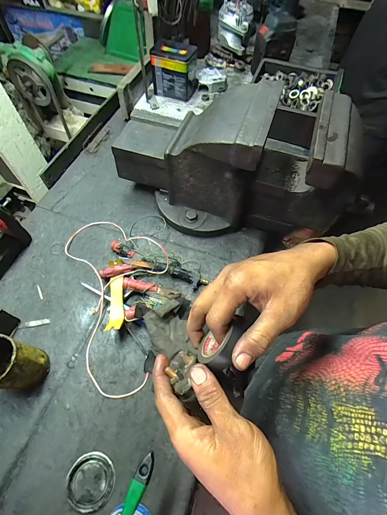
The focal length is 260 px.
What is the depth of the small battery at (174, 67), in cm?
84.6
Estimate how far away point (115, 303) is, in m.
0.518
